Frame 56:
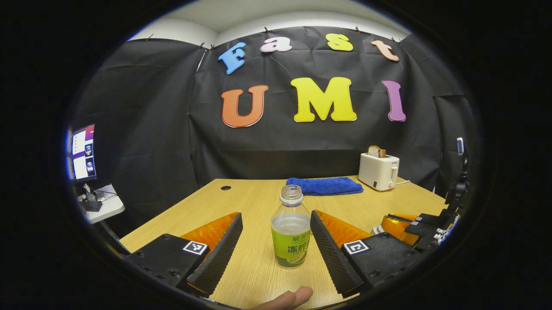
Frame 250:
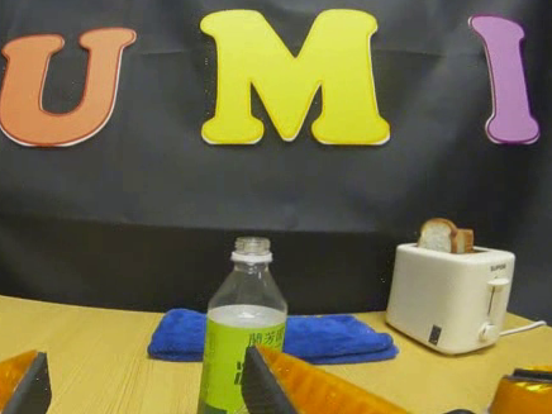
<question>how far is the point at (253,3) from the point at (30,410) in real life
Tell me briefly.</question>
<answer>Around 76.7 cm, point to point.</answer>
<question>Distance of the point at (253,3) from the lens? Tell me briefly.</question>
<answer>67.2 cm.</answer>
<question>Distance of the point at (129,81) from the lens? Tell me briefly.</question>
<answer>65.8 cm, roughly.</answer>
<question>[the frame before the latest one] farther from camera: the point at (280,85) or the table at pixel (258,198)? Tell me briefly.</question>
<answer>It would be the point at (280,85).</answer>
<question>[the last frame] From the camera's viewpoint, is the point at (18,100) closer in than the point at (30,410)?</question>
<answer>No</answer>
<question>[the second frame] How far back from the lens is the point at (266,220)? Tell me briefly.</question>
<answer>The point at (266,220) sits about 64.6 cm away.</answer>
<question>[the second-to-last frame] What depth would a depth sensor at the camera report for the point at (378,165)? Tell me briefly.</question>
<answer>Around 44.3 cm.</answer>
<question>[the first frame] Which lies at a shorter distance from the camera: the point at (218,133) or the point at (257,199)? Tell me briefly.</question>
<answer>Should be the point at (257,199).</answer>
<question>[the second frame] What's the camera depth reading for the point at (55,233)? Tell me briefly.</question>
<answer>I'd estimate 62.2 cm.</answer>
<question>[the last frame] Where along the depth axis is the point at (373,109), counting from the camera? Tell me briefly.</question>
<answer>Roughly 68.1 cm.</answer>
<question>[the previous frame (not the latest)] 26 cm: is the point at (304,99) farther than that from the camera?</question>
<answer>Yes</answer>
